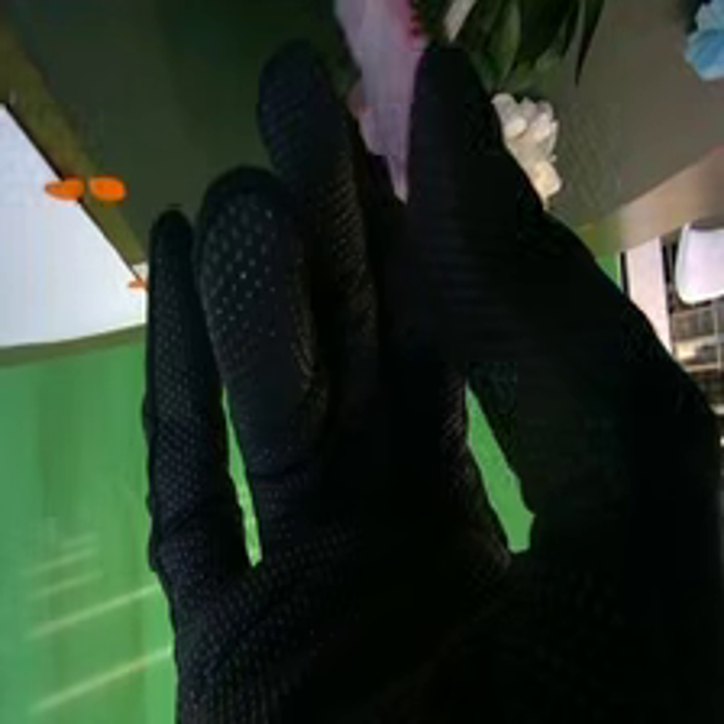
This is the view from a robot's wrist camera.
What is the distance between the camera and pixel 166,405?

approximately 10.6cm

Pixel 166,405 is how far from pixel 166,418?

approximately 0.2cm

What's the distance from my viewpoint to pixel 189,486?

approximately 10.6cm

Tell me how far into the scene pixel 166,418 sits, measured from the camera.

approximately 10.6cm

